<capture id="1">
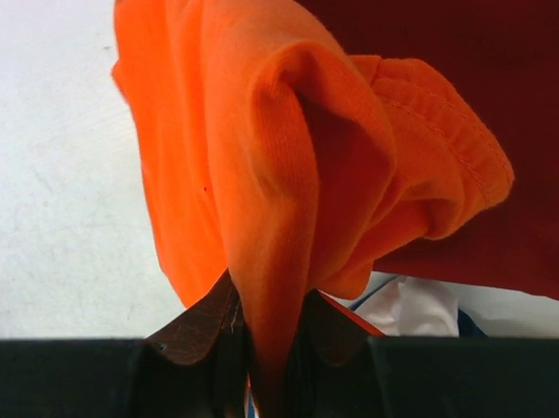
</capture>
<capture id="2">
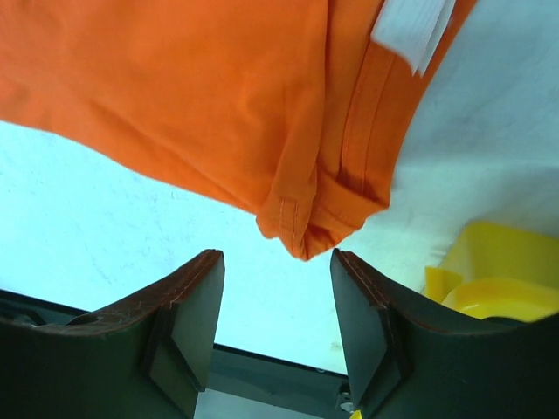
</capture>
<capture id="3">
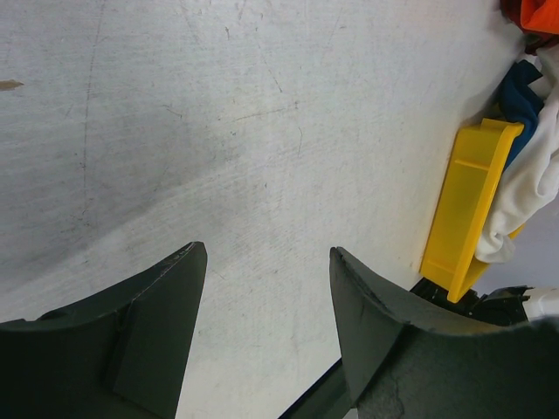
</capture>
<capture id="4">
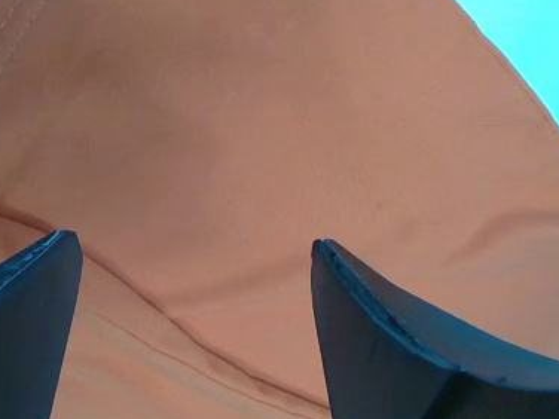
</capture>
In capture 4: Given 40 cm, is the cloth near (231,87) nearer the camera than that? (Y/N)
Y

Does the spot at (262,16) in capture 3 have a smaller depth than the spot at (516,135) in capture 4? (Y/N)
Y

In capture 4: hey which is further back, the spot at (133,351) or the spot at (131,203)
The spot at (133,351)

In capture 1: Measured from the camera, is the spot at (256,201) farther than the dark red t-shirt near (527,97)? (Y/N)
N

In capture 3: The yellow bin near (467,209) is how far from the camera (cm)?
42.9 cm

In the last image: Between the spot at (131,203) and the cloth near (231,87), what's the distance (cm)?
5.7 cm

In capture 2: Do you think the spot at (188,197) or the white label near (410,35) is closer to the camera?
The white label near (410,35)

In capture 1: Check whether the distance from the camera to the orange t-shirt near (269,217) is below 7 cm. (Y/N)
N

